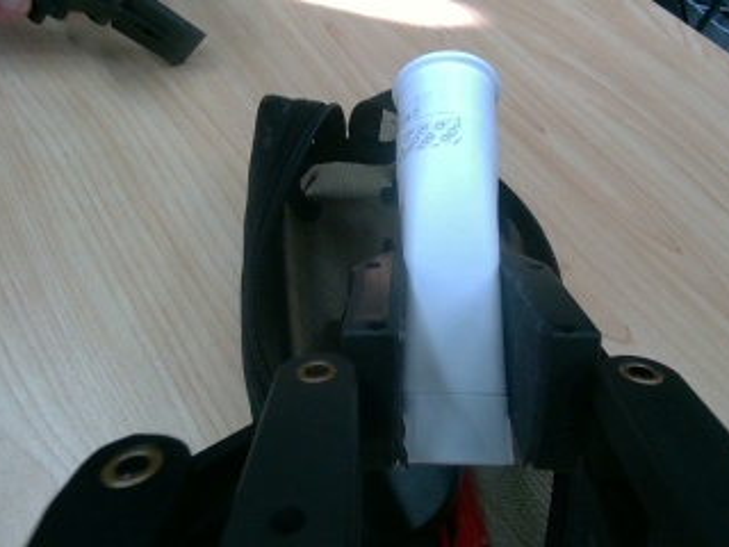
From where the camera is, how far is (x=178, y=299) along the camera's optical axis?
206mm

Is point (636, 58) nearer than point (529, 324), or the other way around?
point (529, 324)

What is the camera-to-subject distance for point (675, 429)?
0.189 ft

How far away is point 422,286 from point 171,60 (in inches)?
9.46

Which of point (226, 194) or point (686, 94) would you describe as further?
point (686, 94)

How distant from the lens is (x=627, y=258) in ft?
0.77

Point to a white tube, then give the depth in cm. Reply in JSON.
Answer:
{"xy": [443, 217], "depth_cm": 10.6}

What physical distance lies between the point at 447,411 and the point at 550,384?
23 mm

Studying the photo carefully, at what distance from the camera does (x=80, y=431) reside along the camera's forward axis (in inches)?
6.99

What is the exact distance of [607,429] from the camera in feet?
0.21

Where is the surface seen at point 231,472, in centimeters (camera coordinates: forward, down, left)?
(6.9, 2.7, 1.8)

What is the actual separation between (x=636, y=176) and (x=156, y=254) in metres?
0.25

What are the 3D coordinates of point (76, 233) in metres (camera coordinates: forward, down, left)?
(0.219, -0.017, 0.122)

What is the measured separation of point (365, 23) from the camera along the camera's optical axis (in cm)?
31.9

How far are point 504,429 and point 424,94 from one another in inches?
3.29

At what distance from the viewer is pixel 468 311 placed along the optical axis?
95 mm

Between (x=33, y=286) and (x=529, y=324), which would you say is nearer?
(x=529, y=324)

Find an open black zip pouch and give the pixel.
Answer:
(285, 217)

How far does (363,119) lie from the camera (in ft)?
0.64
